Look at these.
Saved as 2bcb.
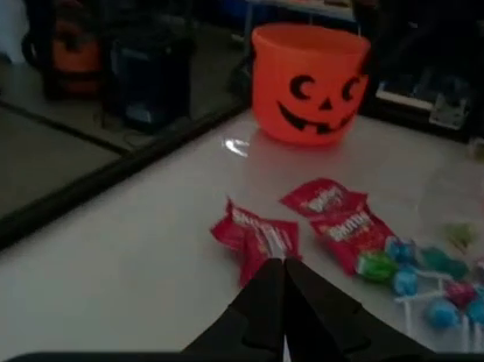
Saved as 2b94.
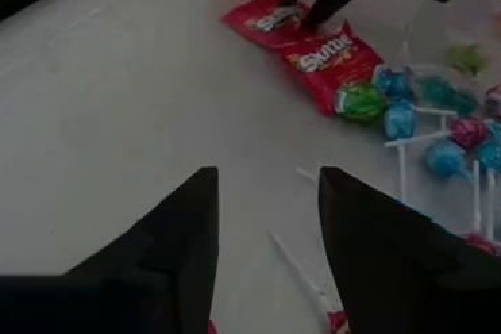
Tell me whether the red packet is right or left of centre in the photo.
right
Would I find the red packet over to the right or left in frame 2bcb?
right
